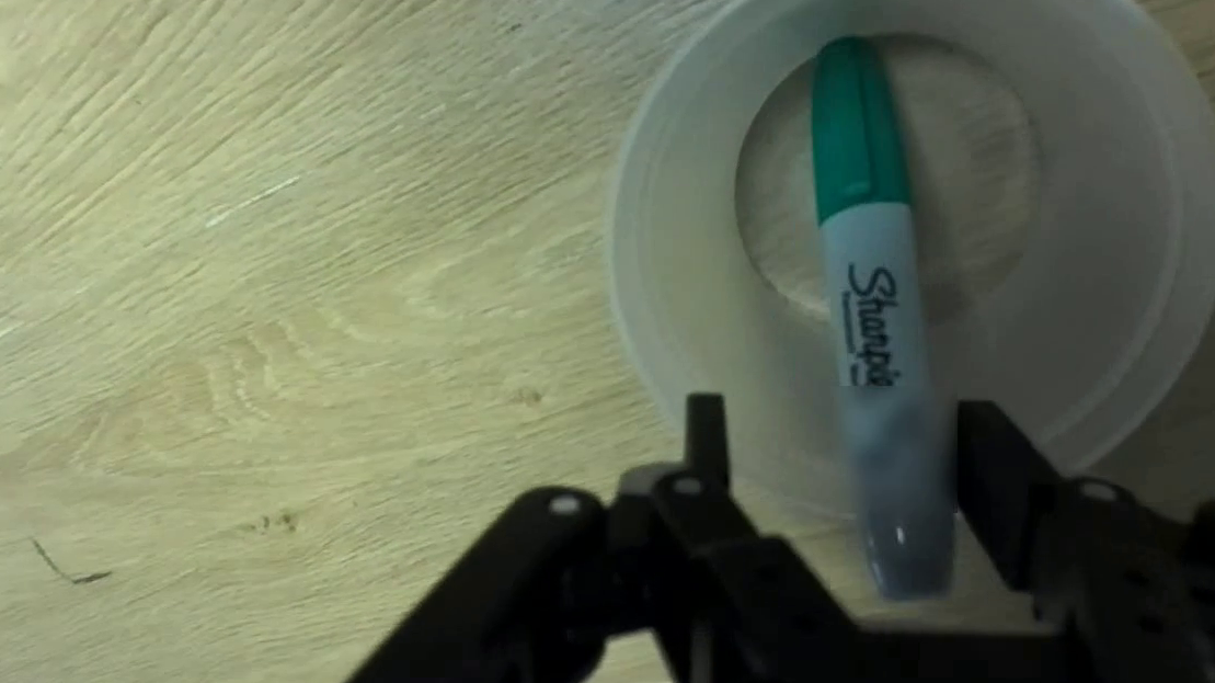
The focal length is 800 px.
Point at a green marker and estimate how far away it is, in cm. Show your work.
Location: (869, 260)
Opposite edges: (842, 38), (922, 597)
Apparent span = √((922 - 842)² + (597 - 38)²) = 565 px
Real span ≈ 13.7 cm
Distance from the camera = focal length × real span / apparent span = 800 × 13.7 / 565 = 19.4 cm
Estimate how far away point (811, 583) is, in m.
0.09
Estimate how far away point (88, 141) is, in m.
0.27
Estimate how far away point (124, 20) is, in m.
0.26
